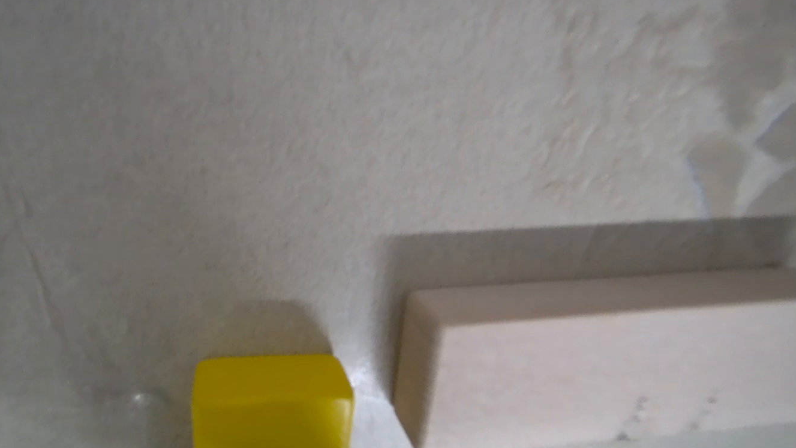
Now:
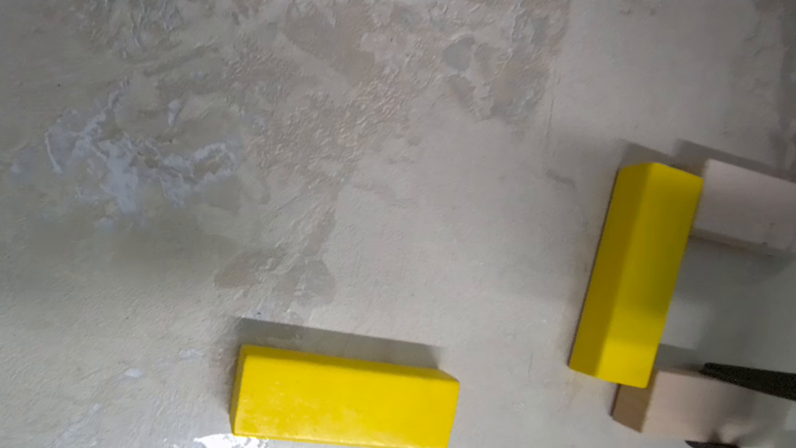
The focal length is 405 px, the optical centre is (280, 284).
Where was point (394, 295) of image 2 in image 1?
out of view
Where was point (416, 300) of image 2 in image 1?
out of view
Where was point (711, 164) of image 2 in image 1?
[443, 338]
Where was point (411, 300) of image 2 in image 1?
out of view
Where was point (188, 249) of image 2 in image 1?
out of view
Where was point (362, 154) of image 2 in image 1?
out of view
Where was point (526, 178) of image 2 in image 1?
[46, 413]
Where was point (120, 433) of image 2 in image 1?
out of view
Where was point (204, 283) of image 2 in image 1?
out of view
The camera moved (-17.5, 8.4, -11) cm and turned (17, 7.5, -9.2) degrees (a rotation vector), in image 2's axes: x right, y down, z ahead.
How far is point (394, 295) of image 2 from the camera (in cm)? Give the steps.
In image 1: out of view, so can't triangulate
Depth ≈ 17.4 cm
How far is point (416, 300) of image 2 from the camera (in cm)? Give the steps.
In image 1: out of view, so can't triangulate
Depth ≈ 17.6 cm
